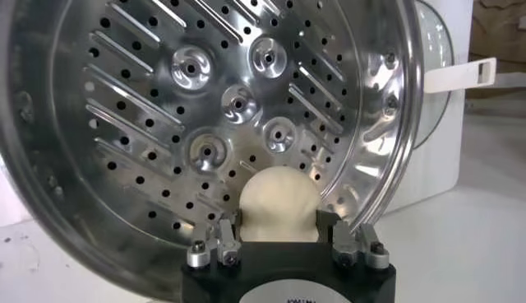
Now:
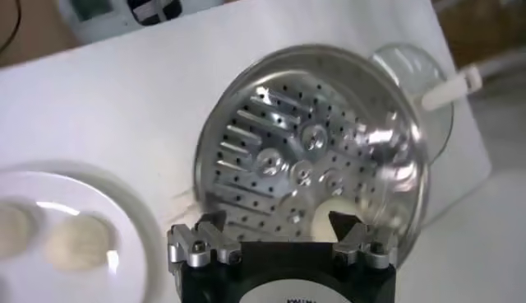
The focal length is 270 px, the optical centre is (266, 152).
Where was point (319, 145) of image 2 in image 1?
[274, 71]
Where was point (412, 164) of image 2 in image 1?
[395, 140]
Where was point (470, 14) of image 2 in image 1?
[488, 22]
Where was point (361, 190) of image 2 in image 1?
[314, 157]
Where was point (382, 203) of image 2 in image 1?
[334, 179]
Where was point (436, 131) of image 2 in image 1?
[421, 121]
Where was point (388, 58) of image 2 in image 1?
hidden
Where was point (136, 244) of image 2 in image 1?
out of view
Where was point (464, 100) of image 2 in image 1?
[463, 96]
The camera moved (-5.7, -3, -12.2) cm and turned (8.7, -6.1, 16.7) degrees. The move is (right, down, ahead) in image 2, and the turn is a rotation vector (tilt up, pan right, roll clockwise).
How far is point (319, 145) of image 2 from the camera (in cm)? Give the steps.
Same point in image 1: (274, 71)
Lens distortion: small
Corrected for the turn = (274, 71) rotated by (-8.7, 6.1, -16.7) degrees = (285, 110)
Disparity in y = 110 − 145 = -35 px
Pixels from centre = 110 − 152 = -42 px
Depth = (focal length × move down − pixels from centre × move ahead) / disparity = (270 × (-3) − (-42) × (-12.2)) / (-35) = (-810 − 512.4) / (-35) = -1322.4 / (-35) = 37.8 cm
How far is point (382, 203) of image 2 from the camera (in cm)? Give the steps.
Same point in image 1: (334, 179)
Lens distortion: small
Corrected for the turn = (334, 179) rotated by (-8.7, 6.1, -16.7) degrees = (378, 196)
Disparity in y = 196 − 203 = -7 px, too small to triangulate
Estimated depth ≈ 40.5 cm
